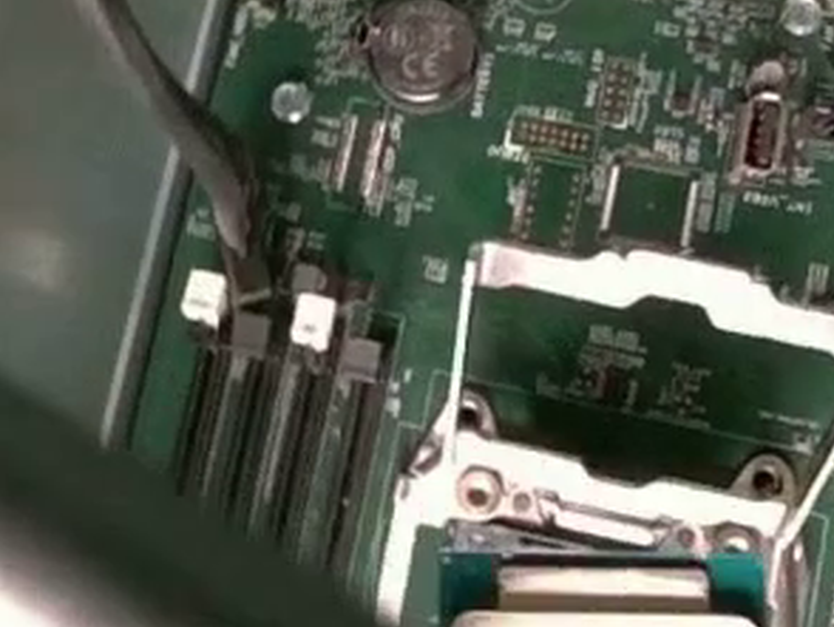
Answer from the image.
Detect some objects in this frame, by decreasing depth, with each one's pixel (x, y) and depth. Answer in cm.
1. black RAM slot: [194, 444], 21.2 cm
2. black RAM slot: [279, 412], 21.1 cm
3. black RAM slot: [217, 478], 21.1 cm
4. black RAM slot: [313, 401], 21.1 cm
5. black RAM slot: [251, 452], 21.1 cm
6. black RAM slot: [361, 435], 20.9 cm

